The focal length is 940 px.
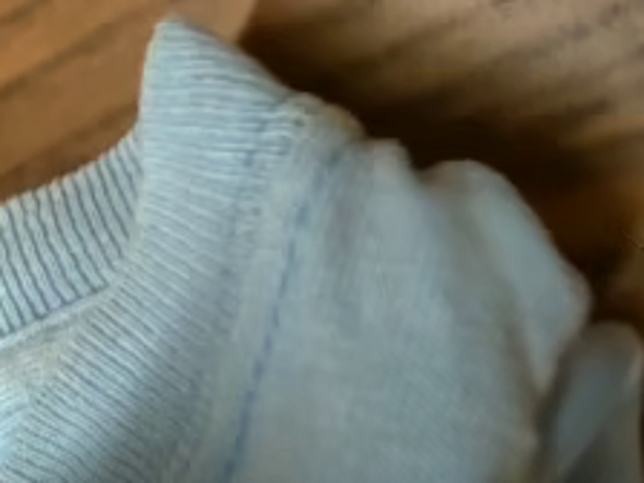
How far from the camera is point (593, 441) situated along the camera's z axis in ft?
0.32

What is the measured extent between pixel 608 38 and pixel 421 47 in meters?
0.02

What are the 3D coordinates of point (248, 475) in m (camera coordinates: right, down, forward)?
(-0.007, 0.022, 0.087)

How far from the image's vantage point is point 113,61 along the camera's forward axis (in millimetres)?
105

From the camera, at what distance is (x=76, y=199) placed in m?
0.10

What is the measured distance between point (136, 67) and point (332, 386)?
0.04 metres

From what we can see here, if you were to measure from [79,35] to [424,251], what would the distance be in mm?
48

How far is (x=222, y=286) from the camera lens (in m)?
0.09

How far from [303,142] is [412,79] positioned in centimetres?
1.4

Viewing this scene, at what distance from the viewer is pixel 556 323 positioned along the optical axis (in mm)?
88

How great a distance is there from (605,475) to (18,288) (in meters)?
0.07

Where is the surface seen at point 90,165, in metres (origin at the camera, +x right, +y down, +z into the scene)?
(-0.028, -0.009, 0.111)

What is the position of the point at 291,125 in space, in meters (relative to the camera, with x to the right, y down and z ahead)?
(-0.003, -0.011, 0.088)

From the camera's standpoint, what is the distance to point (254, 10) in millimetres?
97

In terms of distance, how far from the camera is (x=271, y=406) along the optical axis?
8.7cm

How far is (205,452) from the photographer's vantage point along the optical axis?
0.09m

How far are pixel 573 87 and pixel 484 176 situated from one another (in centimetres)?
1.1

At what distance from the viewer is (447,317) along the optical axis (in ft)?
0.28
